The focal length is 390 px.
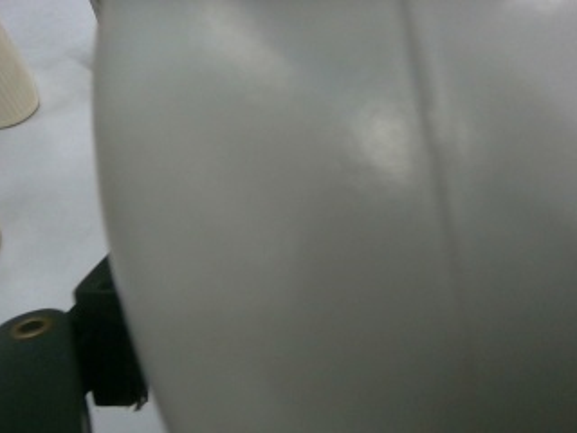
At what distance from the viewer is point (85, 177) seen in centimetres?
29.3

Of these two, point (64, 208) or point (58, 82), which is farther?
point (58, 82)

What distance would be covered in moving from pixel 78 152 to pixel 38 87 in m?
0.114

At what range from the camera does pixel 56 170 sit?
0.298 m

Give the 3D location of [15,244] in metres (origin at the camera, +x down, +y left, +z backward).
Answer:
(0.019, 0.182, -0.255)

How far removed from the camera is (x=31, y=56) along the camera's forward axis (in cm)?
39.9

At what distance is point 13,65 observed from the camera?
0.316 m

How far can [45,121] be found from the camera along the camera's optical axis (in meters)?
0.335

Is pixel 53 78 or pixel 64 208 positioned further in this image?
pixel 53 78

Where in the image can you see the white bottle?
(368, 217)

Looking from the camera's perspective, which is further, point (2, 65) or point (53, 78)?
point (53, 78)

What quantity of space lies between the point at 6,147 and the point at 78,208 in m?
0.105

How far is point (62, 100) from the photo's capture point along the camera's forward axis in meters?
0.353

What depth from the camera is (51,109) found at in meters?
0.345

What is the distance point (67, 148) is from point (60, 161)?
15mm

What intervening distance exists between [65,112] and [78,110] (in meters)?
0.011

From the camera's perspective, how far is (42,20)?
0.448m

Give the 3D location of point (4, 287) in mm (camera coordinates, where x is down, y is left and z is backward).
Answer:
(44, 175, -236)
